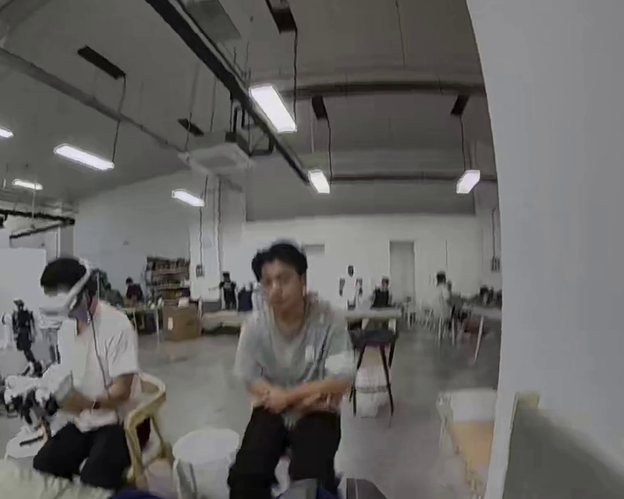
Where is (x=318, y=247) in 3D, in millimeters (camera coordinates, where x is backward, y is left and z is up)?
(-7931, -136, 47)

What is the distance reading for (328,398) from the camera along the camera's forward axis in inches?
49.37

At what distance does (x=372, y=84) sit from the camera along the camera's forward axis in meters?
4.372

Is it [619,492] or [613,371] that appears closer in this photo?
[619,492]

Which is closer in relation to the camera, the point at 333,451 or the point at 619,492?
the point at 619,492

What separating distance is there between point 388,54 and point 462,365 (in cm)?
497.7

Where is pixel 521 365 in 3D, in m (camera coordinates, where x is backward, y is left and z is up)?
(-0.925, -0.654, -0.333)

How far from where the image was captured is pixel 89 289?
4.187 feet

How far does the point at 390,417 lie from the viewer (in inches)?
106.29

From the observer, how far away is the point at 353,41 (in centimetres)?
513.9

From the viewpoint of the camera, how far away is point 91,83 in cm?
547.8

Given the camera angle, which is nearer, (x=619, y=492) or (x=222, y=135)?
(x=619, y=492)

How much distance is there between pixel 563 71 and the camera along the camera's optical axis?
0.638m

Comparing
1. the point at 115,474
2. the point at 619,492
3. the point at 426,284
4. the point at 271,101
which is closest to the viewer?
the point at 619,492

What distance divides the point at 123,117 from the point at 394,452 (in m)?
6.426

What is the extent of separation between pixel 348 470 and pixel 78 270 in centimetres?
188.6

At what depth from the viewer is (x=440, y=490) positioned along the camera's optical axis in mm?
1510

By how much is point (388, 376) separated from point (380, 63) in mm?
4715

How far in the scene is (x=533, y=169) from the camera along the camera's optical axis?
0.876m

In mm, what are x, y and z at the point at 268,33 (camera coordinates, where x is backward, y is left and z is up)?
(-5086, 729, 3511)

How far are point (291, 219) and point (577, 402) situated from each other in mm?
7761

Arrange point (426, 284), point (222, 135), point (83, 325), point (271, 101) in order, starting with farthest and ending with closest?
1. point (426, 284)
2. point (222, 135)
3. point (271, 101)
4. point (83, 325)

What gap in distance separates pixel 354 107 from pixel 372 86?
10.200 feet
